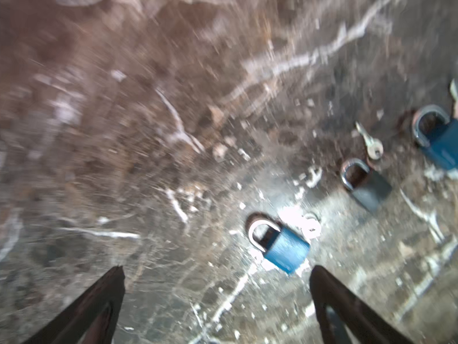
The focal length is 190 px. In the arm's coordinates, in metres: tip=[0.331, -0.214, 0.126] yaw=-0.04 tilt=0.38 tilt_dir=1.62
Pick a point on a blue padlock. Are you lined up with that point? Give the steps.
Blue padlock: pixel (286, 248)
Spot straight below the gripper: (216, 207)
Error right in the image: about 0.072 m
Error up in the image: about -0.037 m
Image right, in the arm's axes = (cos(yaw), sin(yaw)) = (cos(-0.04), sin(-0.04)) = (0.999, -0.040)
Image up, in the arm's axes = (-sin(yaw), cos(yaw)) = (0.040, 0.999)
Move = error right * image right + error up * image up = 0.072 * (0.999, -0.040) + (-0.037) * (0.040, 0.999) = (0.070, -0.040) m
New position = tip + move = (0.331, -0.214) + (0.070, -0.040) = (0.401, -0.254) m
Distance to move = sqrt(0.070^2 + (-0.040)^2) = 0.081 m
Lined up (within 0.02 m)? 0.081 >= 0.02, so no
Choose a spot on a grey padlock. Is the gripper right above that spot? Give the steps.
Grey padlock: pixel (372, 190)
Spot straight below the gripper: (216, 207)
Error right in the image: about 0.153 m
Error up in the image: about 0.020 m
Image right, in the arm's axes = (cos(yaw), sin(yaw)) = (cos(-0.04), sin(-0.04)) = (0.999, -0.040)
Image up, in the arm's axes = (-sin(yaw), cos(yaw)) = (0.040, 0.999)
Move = error right * image right + error up * image up = 0.153 * (0.999, -0.040) + 0.020 * (0.040, 0.999) = (0.154, 0.014) m
New position = tip + move = (0.331, -0.214) + (0.154, 0.014) = (0.485, -0.200) m
Distance to move = sqrt(0.154^2 + 0.014^2) = 0.155 m
Lined up (within 0.02 m)? 0.155 >= 0.02, so no
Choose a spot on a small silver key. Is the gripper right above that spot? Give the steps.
Small silver key: pixel (374, 146)
Spot straight below the gripper: (216, 207)
Error right in the image: about 0.160 m
Error up in the image: about 0.060 m
Image right, in the arm's axes = (cos(yaw), sin(yaw)) = (cos(-0.04), sin(-0.04)) = (0.999, -0.040)
Image up, in the arm's axes = (-sin(yaw), cos(yaw)) = (0.040, 0.999)
Move = error right * image right + error up * image up = 0.160 * (0.999, -0.040) + 0.060 * (0.040, 0.999) = (0.162, 0.054) m
New position = tip + move = (0.331, -0.214) + (0.162, 0.054) = (0.493, -0.160) m
Distance to move = sqrt(0.162^2 + 0.054^2) = 0.171 m
Lined up (within 0.02 m)? 0.171 >= 0.02, so no
